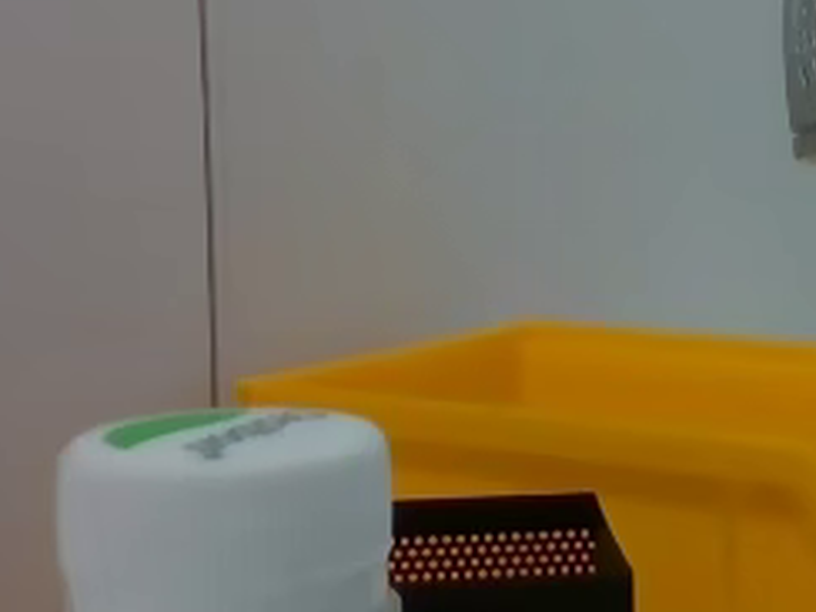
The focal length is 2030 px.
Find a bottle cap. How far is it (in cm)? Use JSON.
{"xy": [219, 526], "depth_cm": 18.7}
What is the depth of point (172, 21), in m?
0.571
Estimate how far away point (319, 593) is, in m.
0.193
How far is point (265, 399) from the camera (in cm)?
55.8
